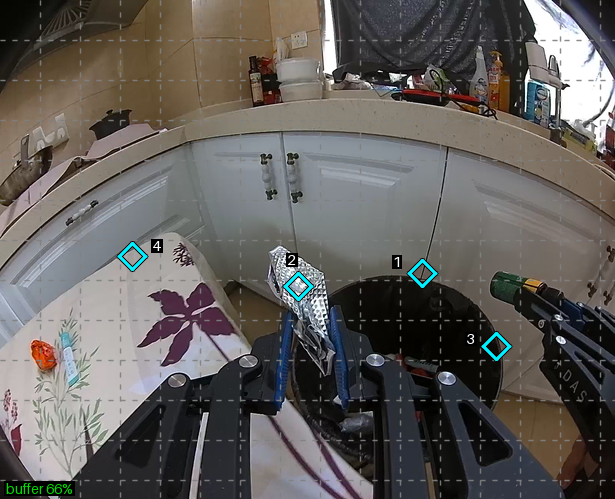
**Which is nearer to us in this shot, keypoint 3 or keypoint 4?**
Keypoint 3.

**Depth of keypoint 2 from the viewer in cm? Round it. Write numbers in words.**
Twelve centimetres.

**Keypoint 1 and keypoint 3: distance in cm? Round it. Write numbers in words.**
Twenty-six centimetres.

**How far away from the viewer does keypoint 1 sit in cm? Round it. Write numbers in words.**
Forty-seven centimetres.

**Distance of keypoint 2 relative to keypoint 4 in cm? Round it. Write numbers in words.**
Thirty-seven centimetres.

